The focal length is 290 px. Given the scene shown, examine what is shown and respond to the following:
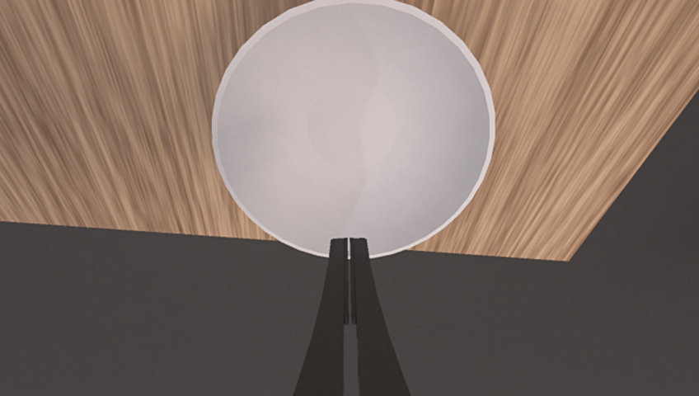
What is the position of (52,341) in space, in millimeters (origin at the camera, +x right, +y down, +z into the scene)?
(-1847, 894, 1781)

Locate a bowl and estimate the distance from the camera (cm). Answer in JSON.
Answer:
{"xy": [353, 125], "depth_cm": 21.6}

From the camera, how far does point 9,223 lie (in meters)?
1.252

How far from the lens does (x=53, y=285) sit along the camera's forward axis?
4.865 feet

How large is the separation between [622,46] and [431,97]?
0.132 m

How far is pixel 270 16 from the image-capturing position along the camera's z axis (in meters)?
0.180

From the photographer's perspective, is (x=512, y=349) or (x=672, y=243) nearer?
(x=672, y=243)

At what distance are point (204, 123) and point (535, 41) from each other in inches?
9.42

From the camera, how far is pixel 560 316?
167.2cm

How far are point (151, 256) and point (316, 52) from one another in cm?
155.9

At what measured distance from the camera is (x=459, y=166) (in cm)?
19.5

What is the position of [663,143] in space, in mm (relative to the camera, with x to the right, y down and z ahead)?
(1170, -201, 1066)

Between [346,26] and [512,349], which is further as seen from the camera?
[512,349]

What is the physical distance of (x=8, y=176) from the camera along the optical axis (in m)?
0.242

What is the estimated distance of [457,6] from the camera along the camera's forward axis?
0.582 feet

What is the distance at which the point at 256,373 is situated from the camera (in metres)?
2.026

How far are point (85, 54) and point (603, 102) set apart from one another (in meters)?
0.365

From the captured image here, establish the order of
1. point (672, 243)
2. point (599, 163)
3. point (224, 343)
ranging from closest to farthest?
point (599, 163) → point (672, 243) → point (224, 343)
